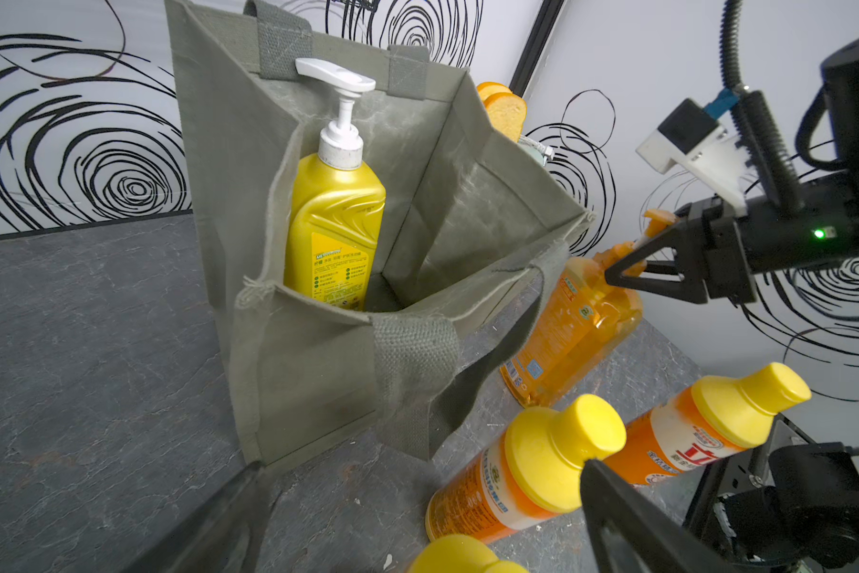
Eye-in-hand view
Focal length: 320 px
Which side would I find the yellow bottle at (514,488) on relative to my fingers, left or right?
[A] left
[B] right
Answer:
[B] right
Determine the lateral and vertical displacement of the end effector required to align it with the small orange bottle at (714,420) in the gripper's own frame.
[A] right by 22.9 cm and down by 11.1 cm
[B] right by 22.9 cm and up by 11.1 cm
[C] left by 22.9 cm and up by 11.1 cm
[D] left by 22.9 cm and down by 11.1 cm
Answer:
[A] right by 22.9 cm and down by 11.1 cm
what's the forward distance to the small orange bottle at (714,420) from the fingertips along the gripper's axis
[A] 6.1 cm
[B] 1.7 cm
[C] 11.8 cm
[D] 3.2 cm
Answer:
[C] 11.8 cm
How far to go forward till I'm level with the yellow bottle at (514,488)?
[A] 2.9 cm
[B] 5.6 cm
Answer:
[B] 5.6 cm
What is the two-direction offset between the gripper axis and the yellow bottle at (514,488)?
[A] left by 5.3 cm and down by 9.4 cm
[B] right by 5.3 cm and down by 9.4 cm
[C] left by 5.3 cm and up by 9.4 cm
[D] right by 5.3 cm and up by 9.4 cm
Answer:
[B] right by 5.3 cm and down by 9.4 cm
